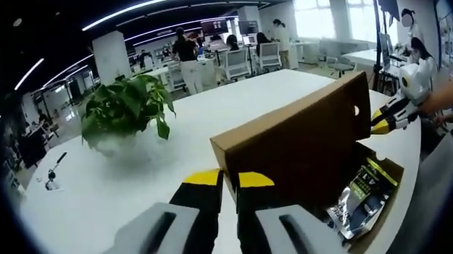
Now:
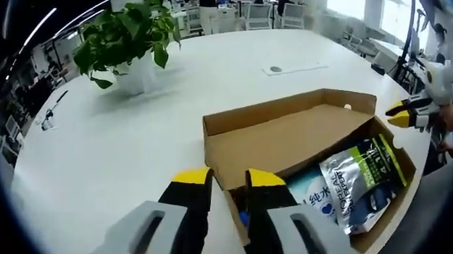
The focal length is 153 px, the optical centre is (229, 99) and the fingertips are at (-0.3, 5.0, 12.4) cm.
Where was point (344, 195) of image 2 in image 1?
[340, 212]
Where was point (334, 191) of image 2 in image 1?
[331, 211]
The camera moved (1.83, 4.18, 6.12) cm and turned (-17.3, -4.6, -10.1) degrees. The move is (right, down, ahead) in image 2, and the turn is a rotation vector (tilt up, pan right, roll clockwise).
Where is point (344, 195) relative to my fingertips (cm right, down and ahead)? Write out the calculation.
Same point in image 1: (340, 212)
Lens distortion: too large to triangulate
Depth by eye ≈ 12.3 cm
Right of the camera ≈ 14.5 cm
Down from the camera ≈ 12.1 cm
From the fingertips = (right, down, depth) - fingertips = (14.5, 12.1, 12.3) - (-0.3, 5.0, 12.4) = (14.8, 7.1, -0.1) cm
Between the fingers? no
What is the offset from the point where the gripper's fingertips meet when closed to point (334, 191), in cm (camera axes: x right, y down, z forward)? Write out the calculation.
Same point in image 1: (331, 211)
Lens distortion: too large to triangulate
Depth by eye ≈ 13.2 cm
Right of the camera ≈ 13.2 cm
Down from the camera ≈ 11.6 cm
From the fingertips = (right, down, depth) - fingertips = (13.2, 11.6, 13.2) - (-0.3, 5.0, 12.4) = (13.5, 6.6, 0.8) cm
Between the fingers? no
